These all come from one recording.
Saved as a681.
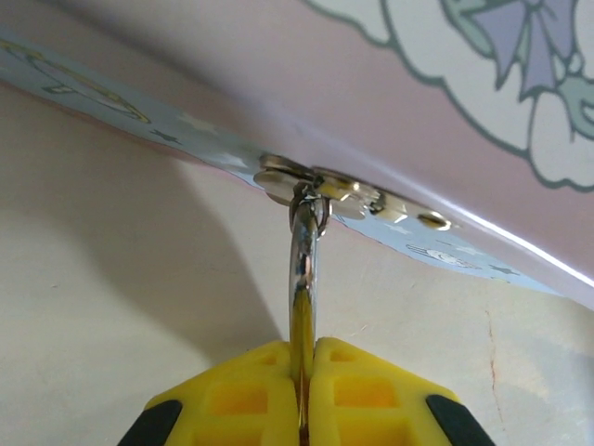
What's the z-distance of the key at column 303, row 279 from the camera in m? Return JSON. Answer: {"value_m": 0.071}
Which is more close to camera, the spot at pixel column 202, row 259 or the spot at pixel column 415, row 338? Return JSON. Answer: {"value": "spot at pixel column 202, row 259"}
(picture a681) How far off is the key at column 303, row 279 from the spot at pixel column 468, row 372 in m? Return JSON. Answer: {"value_m": 0.120}
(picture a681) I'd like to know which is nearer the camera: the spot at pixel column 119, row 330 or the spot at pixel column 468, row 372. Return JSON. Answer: {"value": "spot at pixel column 119, row 330"}
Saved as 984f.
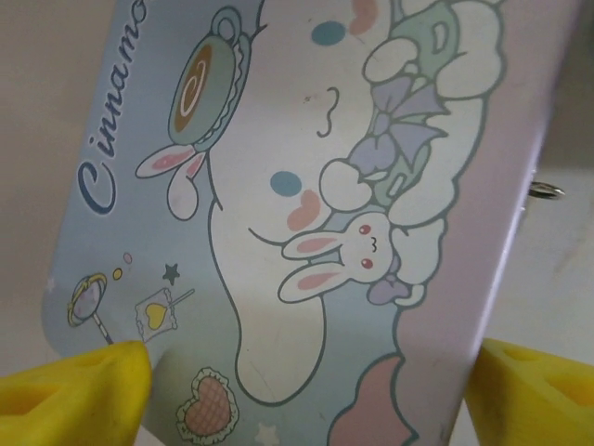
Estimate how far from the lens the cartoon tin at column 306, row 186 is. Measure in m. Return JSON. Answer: {"value_m": 0.087}
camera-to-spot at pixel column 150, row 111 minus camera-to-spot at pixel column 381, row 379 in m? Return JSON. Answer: {"value_m": 0.032}
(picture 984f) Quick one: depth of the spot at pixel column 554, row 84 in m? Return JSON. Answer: {"value_m": 0.068}
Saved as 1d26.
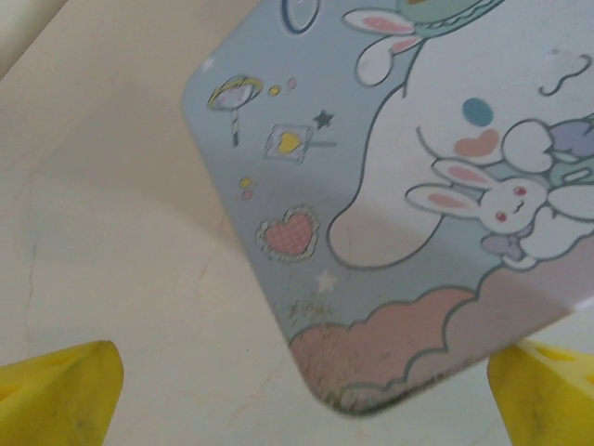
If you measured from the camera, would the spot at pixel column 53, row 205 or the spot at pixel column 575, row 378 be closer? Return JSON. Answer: {"value": "spot at pixel column 575, row 378"}
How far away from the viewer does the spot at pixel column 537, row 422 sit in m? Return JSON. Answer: {"value_m": 0.076}
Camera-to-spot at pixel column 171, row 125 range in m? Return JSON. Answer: {"value_m": 0.250}
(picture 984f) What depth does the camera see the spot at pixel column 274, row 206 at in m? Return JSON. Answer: {"value_m": 0.090}
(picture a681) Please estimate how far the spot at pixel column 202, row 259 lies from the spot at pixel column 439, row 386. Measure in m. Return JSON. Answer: {"value_m": 0.067}
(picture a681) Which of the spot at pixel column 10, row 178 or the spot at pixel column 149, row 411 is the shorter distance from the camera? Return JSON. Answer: {"value": "spot at pixel column 149, row 411"}
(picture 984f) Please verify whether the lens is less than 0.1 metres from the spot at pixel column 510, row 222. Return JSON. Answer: {"value": true}
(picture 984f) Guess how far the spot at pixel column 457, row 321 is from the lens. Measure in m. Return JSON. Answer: {"value_m": 0.072}
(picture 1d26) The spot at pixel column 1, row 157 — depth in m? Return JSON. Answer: {"value_m": 0.373}
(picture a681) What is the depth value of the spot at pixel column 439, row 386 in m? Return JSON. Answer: {"value_m": 0.067}
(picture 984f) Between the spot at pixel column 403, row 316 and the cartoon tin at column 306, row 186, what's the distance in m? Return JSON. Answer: {"value_m": 0.036}
